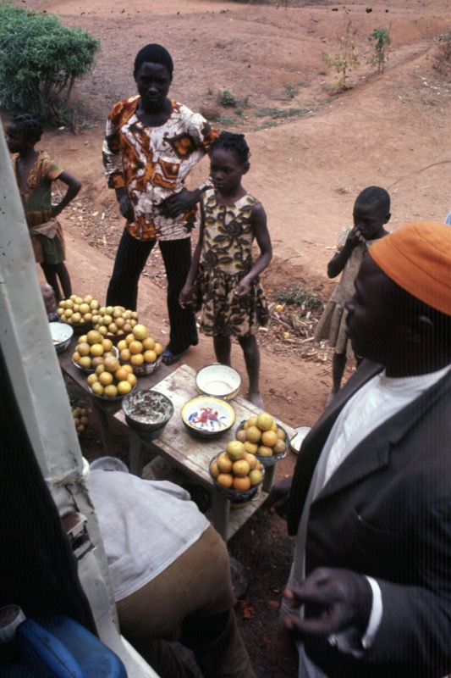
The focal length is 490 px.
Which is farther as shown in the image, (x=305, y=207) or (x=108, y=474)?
(x=305, y=207)

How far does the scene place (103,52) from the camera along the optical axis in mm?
14328

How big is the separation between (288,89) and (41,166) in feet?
34.9

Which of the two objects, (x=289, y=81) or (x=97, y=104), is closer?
(x=97, y=104)

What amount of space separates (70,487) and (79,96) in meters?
12.4

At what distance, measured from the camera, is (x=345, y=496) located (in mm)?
1520

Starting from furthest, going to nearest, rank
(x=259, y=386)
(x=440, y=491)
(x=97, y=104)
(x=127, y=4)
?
(x=127, y=4)
(x=97, y=104)
(x=259, y=386)
(x=440, y=491)

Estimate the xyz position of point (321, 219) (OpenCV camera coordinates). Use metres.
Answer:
(1.50, -1.87, 7.63)

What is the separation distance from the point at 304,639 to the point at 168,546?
1.98ft

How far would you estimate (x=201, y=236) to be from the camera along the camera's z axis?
148 inches

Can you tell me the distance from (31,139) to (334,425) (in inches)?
150

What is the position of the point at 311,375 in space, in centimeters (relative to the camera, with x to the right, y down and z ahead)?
(88, 38, 502)

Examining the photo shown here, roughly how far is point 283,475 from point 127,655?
8.53ft

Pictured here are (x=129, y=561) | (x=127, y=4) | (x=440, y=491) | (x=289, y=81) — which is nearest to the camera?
(x=440, y=491)

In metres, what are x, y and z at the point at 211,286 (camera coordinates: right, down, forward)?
(-0.11, -0.40, 3.77)

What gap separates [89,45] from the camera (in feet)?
31.1

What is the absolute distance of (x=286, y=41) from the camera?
15.4m

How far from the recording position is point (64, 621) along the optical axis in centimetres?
100

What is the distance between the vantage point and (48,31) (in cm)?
923

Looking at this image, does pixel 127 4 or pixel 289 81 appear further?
pixel 127 4

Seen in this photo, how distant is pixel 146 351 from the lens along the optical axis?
3.50m

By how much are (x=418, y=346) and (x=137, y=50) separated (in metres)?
15.9

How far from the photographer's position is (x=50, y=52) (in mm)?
8953
